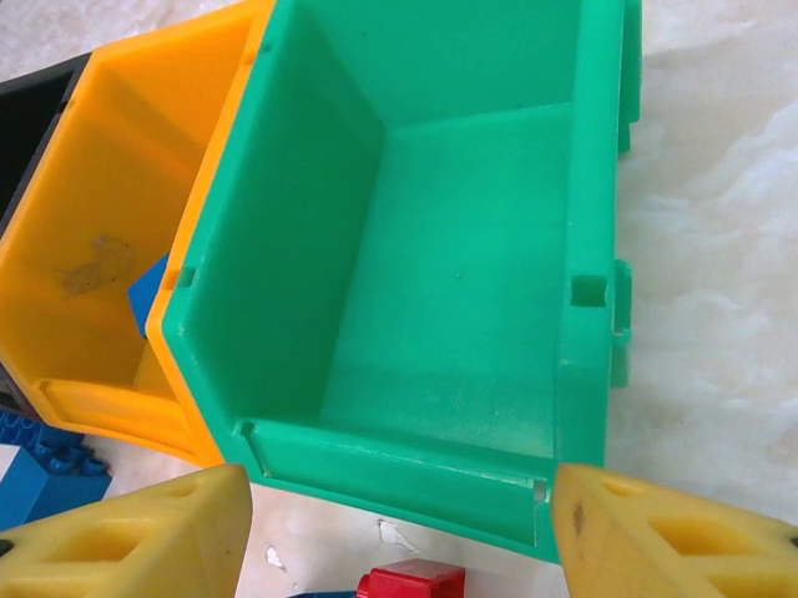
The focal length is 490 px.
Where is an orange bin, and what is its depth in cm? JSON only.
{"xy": [134, 148], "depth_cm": 25.2}
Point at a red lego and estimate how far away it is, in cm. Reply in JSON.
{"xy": [417, 578], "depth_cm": 13.7}
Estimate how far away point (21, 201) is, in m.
0.215
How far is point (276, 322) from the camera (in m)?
0.173
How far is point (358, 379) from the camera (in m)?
0.198
